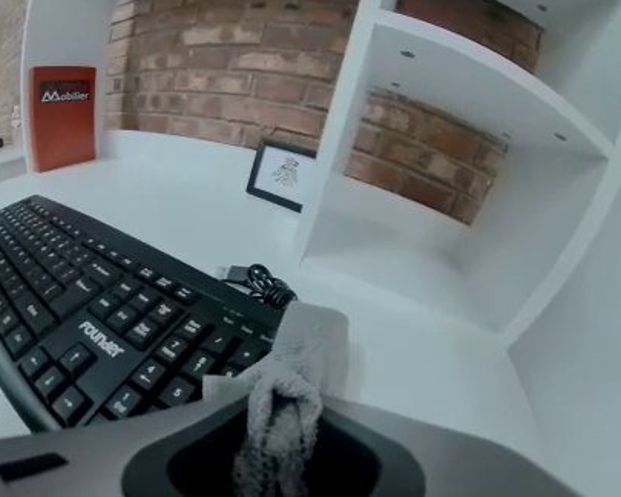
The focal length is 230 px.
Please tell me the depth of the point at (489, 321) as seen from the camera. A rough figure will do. 26 cm.
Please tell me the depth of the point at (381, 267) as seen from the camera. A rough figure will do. 30 cm.
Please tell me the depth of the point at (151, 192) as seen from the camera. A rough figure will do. 35 cm.
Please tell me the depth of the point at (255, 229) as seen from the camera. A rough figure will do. 32 cm.
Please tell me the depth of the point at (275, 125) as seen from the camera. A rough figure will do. 50 cm.
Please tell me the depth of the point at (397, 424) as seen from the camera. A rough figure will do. 7 cm.
